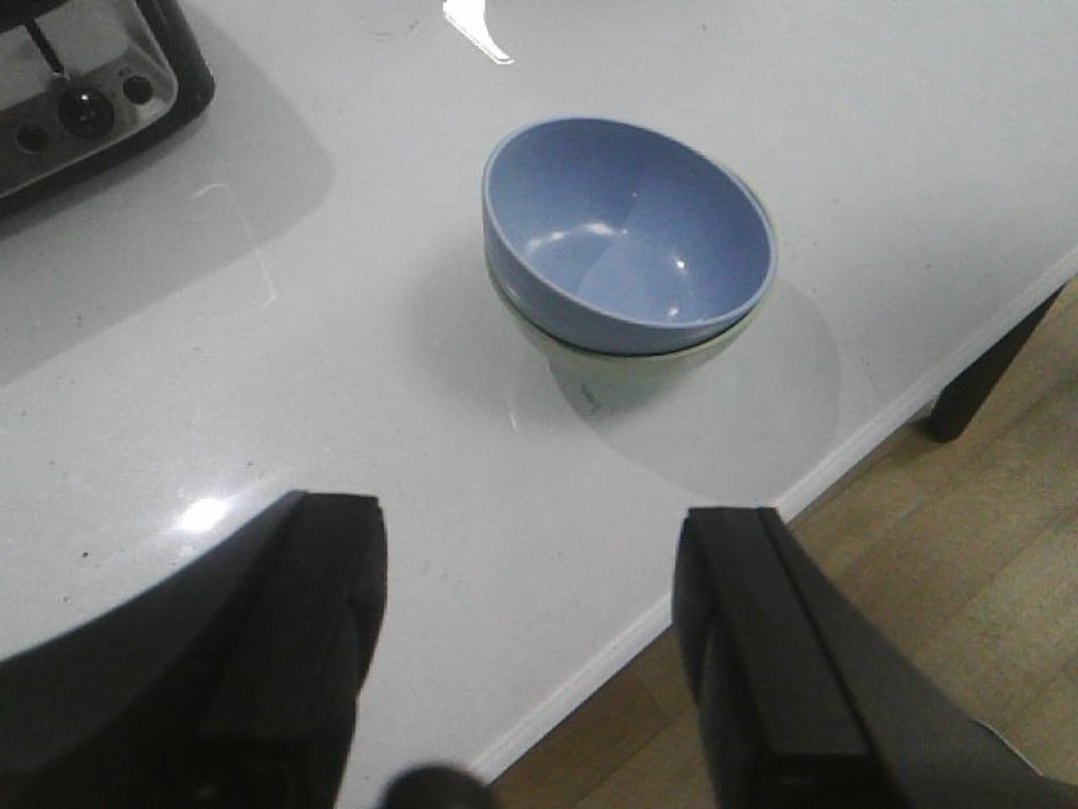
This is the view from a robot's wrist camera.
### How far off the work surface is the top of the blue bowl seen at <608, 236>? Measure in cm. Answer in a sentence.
Its top is 9.7 cm up.

